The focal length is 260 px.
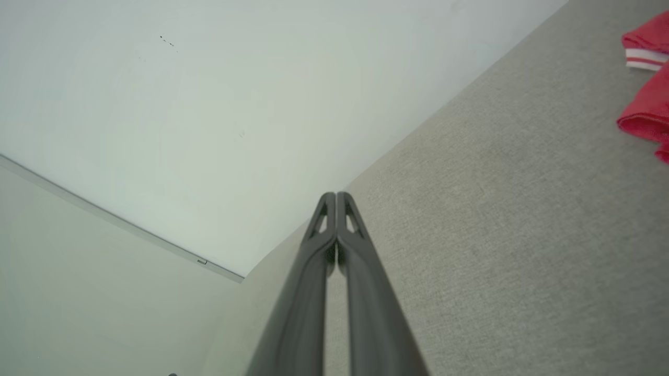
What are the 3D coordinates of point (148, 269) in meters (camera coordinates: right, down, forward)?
(-0.753, 0.342, 1.021)

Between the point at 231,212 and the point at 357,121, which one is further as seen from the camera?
the point at 231,212

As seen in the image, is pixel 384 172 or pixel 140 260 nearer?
pixel 384 172

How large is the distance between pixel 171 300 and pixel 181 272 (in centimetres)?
11.1

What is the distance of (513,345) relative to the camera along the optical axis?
164 mm

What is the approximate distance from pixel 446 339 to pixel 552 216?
124 mm

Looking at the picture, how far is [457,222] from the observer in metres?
0.25

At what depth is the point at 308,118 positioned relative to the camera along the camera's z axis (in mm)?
654

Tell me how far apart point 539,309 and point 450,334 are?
6.6cm

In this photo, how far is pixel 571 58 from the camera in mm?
258

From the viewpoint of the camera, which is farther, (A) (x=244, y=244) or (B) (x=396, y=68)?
(A) (x=244, y=244)

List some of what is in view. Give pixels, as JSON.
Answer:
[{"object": "garment", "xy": [648, 89]}]

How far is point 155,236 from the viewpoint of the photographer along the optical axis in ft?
3.50

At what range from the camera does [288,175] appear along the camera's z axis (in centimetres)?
76.4

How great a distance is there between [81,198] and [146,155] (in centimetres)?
48.5

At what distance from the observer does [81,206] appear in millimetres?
989

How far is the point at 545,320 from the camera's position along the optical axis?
15.7cm

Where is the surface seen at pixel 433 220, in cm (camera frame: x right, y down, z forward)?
(10.8, 3.8, 27.5)
